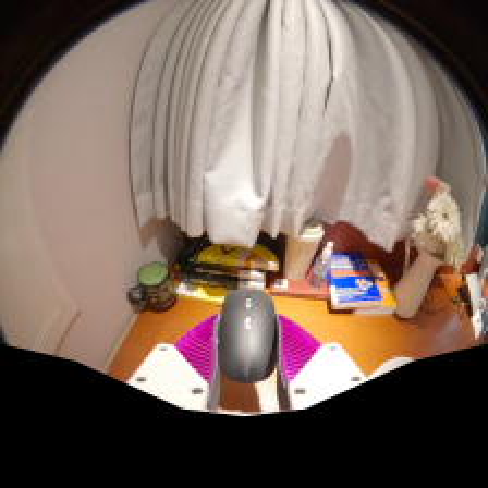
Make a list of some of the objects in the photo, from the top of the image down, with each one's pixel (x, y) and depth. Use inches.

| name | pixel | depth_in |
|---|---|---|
| beige cup | [299, 255] | 18.0 |
| clear plastic bottle | [323, 262] | 17.2 |
| blue book | [351, 282] | 17.9 |
| red book | [282, 286] | 19.3 |
| green mug | [155, 290] | 15.0 |

